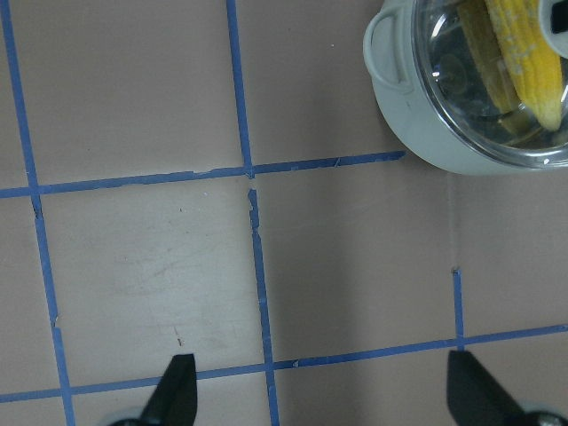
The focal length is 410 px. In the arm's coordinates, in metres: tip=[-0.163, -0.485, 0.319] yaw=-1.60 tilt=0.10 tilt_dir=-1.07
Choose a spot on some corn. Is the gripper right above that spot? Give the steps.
Corn: at (533, 64)
Going straight down, the gripper lands at: (275, 247)
Offset right in the image ≈ 0.248 m
Offset up in the image ≈ 0.181 m
Image right, in the arm's axes = (cos(yaw), sin(yaw)) = (cos(-1.60), sin(-1.60)) = (-0.029, -1.000)
Image up, in the arm's axes = (-sin(yaw), cos(yaw)) = (1.000, -0.029)
Move = offset right × image right + offset up × image up = 0.248 × (-0.029, -1.000) + 0.181 × (1.000, -0.029) = (0.174, -0.253) m
Goal = tip + move = (-0.163, -0.485) + (0.174, -0.253) = (0.011, -0.738) m
Distance to move = √(0.174² + (-0.253)²) = 0.307 m
Lined up (within 0.02 m)? 0.307 ≥ 0.02, so no
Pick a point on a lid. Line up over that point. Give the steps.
Lid: at (492, 71)
Going straight down, the gripper lands at: (275, 247)
Offset right in the image ≈ 0.232 m
Offset up in the image ≈ 0.187 m
Image right, in the arm's axes = (cos(yaw), sin(yaw)) = (cos(-1.60), sin(-1.60)) = (-0.029, -1.000)
Image up, in the arm's axes = (-sin(yaw), cos(yaw)) = (1.000, -0.029)
Move = offset right × image right + offset up × image up = 0.232 × (-0.029, -1.000) + 0.187 × (1.000, -0.029) = (0.180, -0.237) m
Goal = tip + move = (-0.163, -0.485) + (0.180, -0.237) = (0.017, -0.722) m
Distance to move = √(0.180² + (-0.237)²) = 0.298 m
Lined up before the move (within 0.02 m)? 0.298 ≥ 0.02, so no
